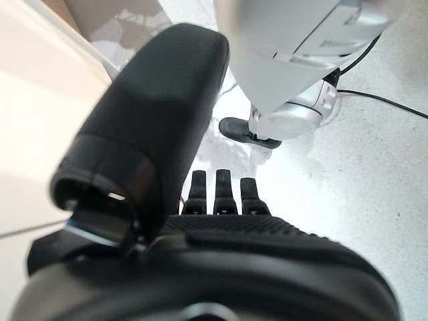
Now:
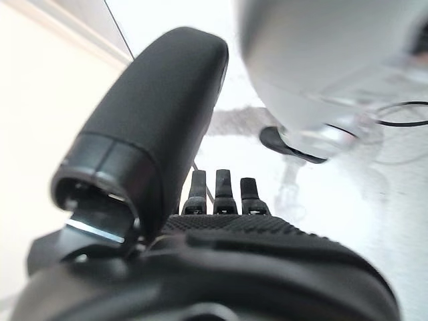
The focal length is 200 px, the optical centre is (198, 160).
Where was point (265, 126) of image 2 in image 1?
[225, 117]
